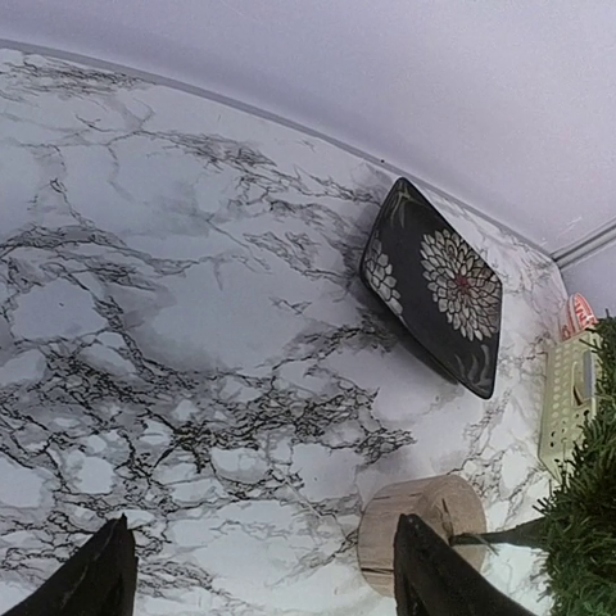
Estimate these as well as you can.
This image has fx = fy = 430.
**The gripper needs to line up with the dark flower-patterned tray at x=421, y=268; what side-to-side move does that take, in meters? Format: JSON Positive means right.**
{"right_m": 0.166}

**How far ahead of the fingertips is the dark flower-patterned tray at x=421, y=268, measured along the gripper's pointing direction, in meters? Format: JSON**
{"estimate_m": 0.347}

